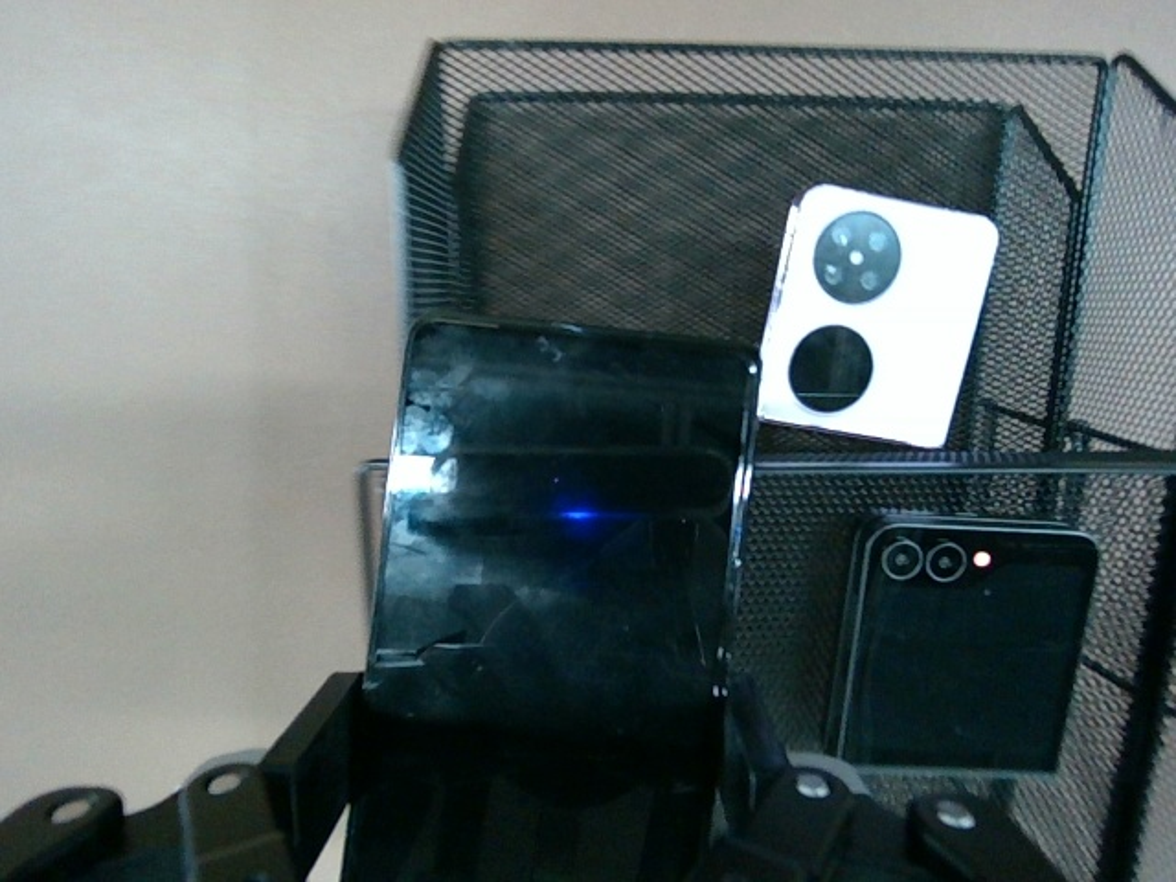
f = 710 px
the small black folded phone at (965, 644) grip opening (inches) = 2.9
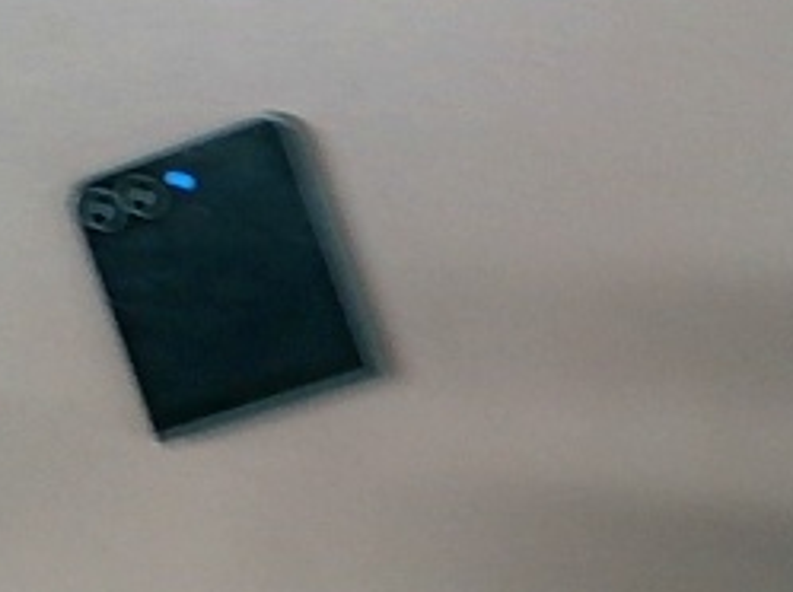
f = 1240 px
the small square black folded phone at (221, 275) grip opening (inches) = 2.9
